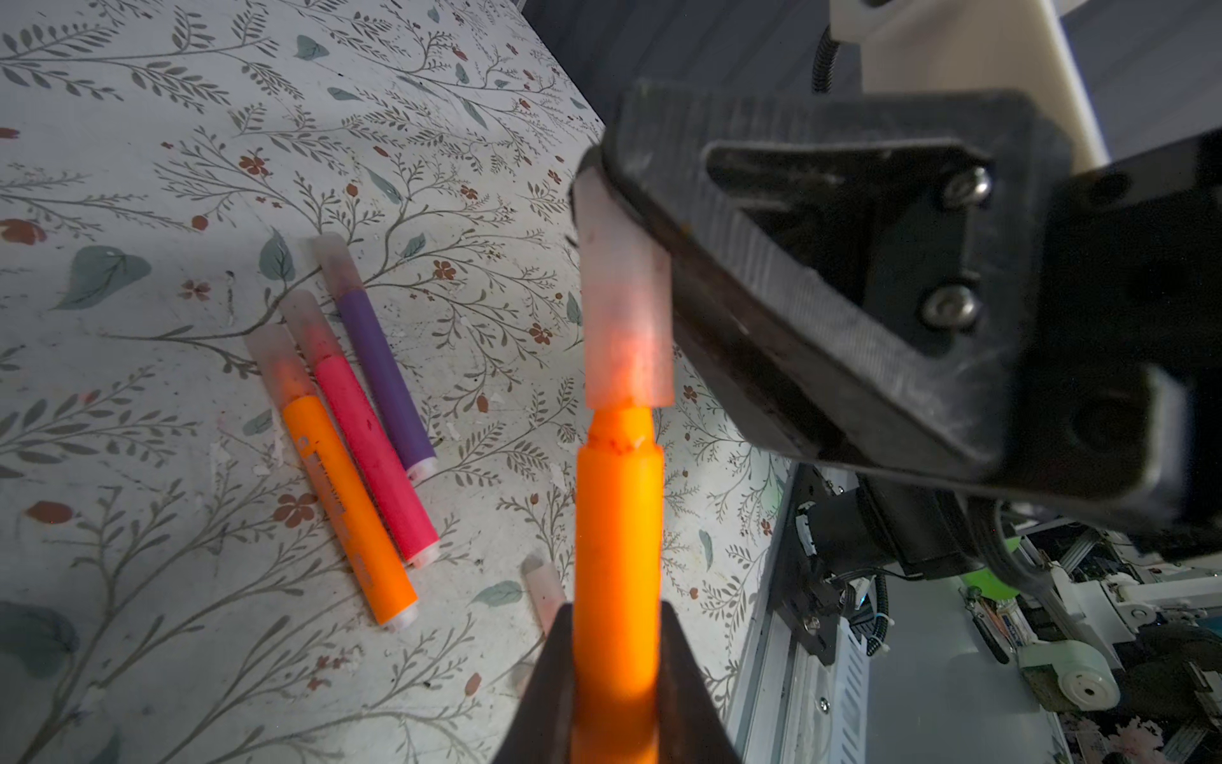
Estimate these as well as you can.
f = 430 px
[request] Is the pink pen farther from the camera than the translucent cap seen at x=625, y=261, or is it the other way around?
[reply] The pink pen.
